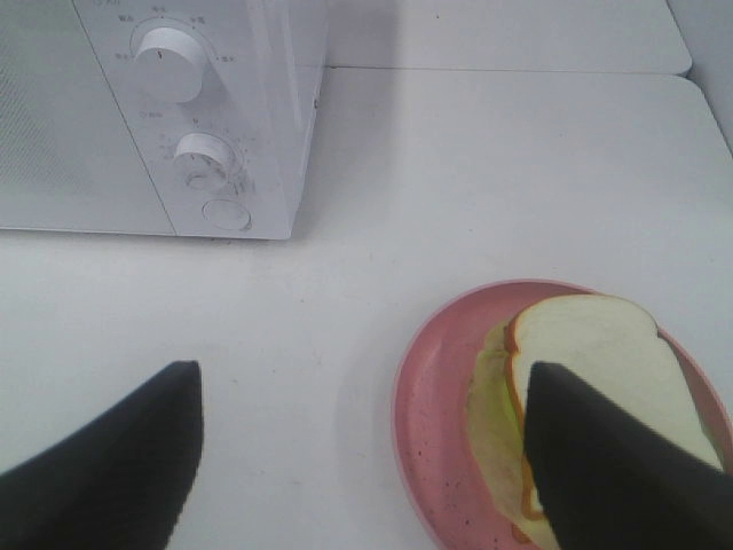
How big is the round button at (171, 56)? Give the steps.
Real size ≈ 3.9 cm
Endpoints: (161, 99), (179, 30)
Size in the image = √((179 - 161)² + (99 - 30)²) = 71 px
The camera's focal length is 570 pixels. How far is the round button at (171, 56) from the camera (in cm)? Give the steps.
Depth = focal length × real size / size in the image = 570 × 3.9 / 71 = 31.3 cm
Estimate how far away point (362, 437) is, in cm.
38.1
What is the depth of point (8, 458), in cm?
37.6
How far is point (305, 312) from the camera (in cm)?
43.7
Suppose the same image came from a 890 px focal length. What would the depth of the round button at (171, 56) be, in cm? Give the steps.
Depth = focal length × real size / size in the image = 890 × 3.9 / 71 = 48.9 cm
